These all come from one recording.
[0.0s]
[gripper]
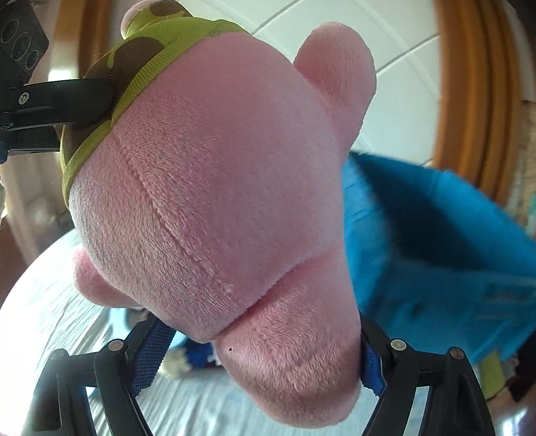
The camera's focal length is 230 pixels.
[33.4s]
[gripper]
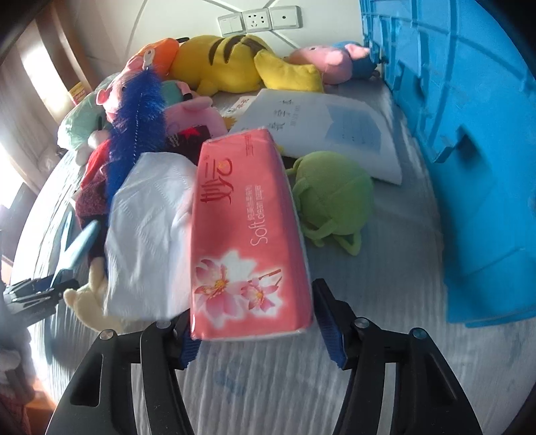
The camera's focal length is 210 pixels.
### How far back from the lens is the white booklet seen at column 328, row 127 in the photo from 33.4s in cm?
21.3 cm.

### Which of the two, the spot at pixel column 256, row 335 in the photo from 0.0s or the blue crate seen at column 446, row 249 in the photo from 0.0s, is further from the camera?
The blue crate seen at column 446, row 249 in the photo from 0.0s.

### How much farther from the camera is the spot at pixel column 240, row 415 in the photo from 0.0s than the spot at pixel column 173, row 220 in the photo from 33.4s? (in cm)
17.2 cm.

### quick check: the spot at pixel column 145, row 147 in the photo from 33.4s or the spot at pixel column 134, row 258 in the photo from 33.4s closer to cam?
The spot at pixel column 134, row 258 in the photo from 33.4s.

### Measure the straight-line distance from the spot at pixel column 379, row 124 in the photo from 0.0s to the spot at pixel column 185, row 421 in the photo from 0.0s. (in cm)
103.7 cm.

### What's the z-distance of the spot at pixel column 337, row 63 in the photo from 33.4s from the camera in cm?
24.0 cm.

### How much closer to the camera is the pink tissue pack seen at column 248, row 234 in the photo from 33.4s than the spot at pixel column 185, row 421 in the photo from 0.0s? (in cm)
15.2 cm.

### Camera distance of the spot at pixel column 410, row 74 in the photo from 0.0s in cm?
63.1 cm.

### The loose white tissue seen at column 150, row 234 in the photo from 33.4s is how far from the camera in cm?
8.2 cm.

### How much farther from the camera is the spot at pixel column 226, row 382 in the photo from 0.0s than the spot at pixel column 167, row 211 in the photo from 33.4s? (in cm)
22.7 cm.

